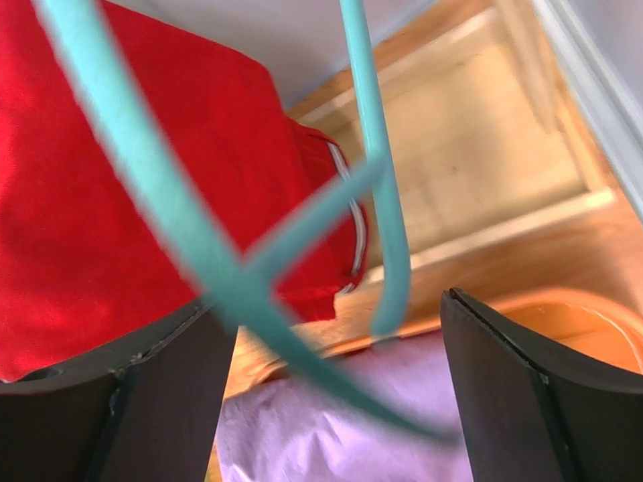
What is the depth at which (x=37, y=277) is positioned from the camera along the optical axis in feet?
0.742

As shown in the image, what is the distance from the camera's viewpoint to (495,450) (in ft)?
0.302

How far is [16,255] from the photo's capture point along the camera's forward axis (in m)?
0.229

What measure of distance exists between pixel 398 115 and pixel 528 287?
0.264 meters

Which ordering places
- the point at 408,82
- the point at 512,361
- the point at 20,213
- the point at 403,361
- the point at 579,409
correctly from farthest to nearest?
the point at 408,82 > the point at 403,361 > the point at 20,213 > the point at 512,361 > the point at 579,409

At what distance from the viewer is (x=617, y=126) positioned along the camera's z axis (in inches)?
16.88

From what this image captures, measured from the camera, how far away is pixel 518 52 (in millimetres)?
476

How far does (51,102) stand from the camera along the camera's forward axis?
0.262m

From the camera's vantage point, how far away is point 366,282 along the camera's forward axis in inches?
21.76

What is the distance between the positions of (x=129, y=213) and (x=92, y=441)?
220mm

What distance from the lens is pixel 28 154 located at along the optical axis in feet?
0.814

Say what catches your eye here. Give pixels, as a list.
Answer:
- bare teal hanger (159, 201)

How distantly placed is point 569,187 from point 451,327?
393mm

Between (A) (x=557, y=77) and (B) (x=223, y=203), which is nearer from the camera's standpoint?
(B) (x=223, y=203)

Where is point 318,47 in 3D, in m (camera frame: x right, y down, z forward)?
(-0.003, -0.257, 0.572)

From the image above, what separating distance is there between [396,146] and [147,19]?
322mm

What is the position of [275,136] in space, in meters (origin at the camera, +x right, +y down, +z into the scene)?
(-0.038, -0.087, 0.361)

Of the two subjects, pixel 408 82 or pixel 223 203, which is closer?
pixel 223 203
